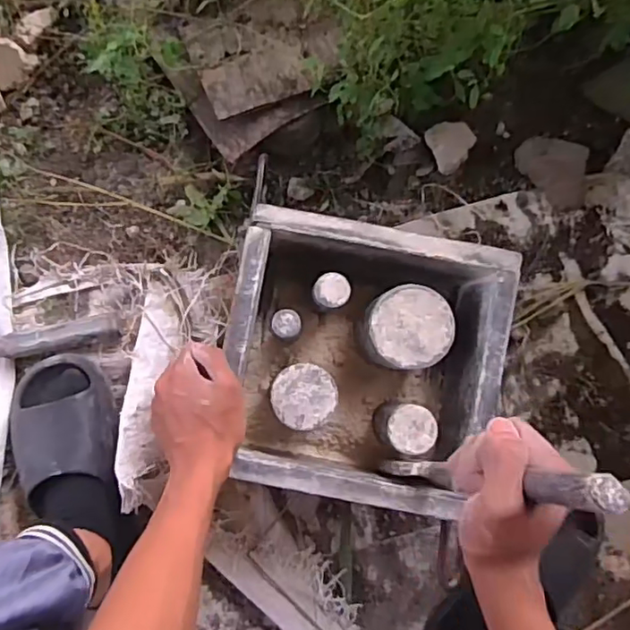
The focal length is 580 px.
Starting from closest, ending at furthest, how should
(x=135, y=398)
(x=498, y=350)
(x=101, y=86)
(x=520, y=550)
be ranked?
(x=520, y=550)
(x=498, y=350)
(x=135, y=398)
(x=101, y=86)

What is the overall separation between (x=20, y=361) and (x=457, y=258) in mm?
467

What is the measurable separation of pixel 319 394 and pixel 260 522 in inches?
7.67

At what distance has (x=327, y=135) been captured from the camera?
0.669m

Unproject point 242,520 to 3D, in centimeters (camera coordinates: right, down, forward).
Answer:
(-8.0, 22.0, 60.9)

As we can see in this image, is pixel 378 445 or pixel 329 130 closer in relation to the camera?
pixel 378 445

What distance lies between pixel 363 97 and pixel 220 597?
21.52 inches

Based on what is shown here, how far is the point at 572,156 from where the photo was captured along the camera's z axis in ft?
2.087

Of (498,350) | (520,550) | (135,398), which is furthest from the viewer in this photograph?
(135,398)

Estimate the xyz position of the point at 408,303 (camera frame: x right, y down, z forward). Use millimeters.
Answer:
(81, -9, 528)

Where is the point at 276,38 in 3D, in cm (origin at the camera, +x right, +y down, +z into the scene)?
(-4.3, -29.3, 62.6)

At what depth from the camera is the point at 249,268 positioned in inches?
20.24

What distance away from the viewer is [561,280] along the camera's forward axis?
0.672 m

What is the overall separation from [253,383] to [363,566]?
0.792 ft

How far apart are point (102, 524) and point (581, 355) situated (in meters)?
0.537

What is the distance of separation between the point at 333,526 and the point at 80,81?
0.575 metres

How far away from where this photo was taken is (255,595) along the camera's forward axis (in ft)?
1.951

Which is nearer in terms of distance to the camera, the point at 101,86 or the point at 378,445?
the point at 378,445

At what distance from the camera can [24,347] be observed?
1.884 feet

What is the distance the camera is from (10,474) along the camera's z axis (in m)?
0.599

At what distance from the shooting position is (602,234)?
0.671m

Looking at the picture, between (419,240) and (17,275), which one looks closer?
(419,240)

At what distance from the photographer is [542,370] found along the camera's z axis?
0.665 metres
